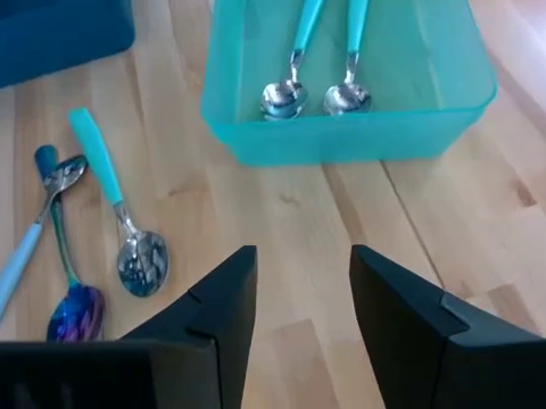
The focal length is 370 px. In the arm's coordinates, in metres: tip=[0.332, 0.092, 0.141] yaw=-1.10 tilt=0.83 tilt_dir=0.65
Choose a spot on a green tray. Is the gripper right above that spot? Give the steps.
Green tray: pixel (404, 68)
Going straight down, the gripper lands at: (336, 330)
Error right in the picture ≈ 0.071 m
Error up in the picture ≈ 0.212 m
Picture right, in the arm's axes = (cos(yaw), sin(yaw)) = (cos(-1.10), sin(-1.10)) = (0.454, -0.891)
Picture up, in the arm's axes = (-sin(yaw), cos(yaw)) = (0.891, 0.454)
Move = error right · picture right + error up · picture up = 0.071 · (0.454, -0.891) + 0.212 · (0.891, 0.454) = (0.221, 0.033) m
Target = tip + move = (0.332, 0.092) + (0.221, 0.033) = (0.553, 0.125) m
Length of the move = √(0.221² + 0.033²) = 0.223 m
Lined up (within 0.02 m)? 0.223 ≥ 0.02, so no
